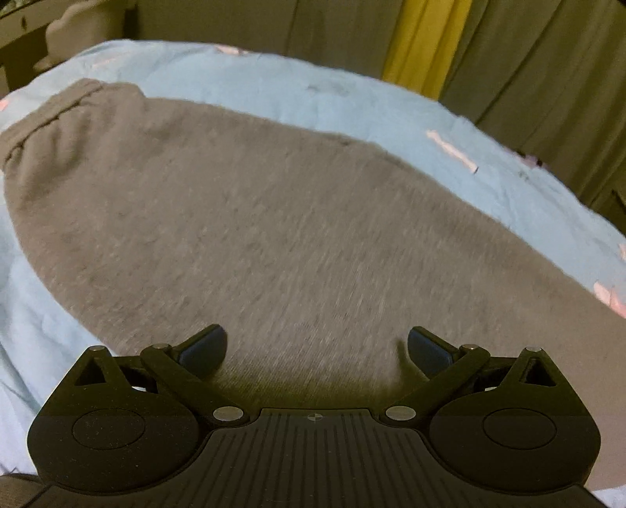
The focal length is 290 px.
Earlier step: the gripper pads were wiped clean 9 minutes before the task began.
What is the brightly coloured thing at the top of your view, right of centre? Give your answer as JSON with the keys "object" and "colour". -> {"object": "hanging strip of fabric", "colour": "yellow"}
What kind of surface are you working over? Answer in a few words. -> A fabric-covered surface, possibly a bed.
With pixel (338, 270) as zero, what's the depth of pixel (416, 152)? A rough figure will do. -> 14cm
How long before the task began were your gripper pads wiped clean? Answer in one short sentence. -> They were wiped clean 9 minutes before the task began.
Which is the far one, the yellow strip @ (423, 43) or pixel (557, 207)? -> the yellow strip @ (423, 43)
How much distance separates the camera from the light blue sheet @ (274, 90)? A rough figure will do. -> 35cm
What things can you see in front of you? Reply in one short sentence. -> I can see a greyish-brown cloth, a light blue sheet with pink marks, yellow and olive-brown fabric hanging behind, and my black gripper.
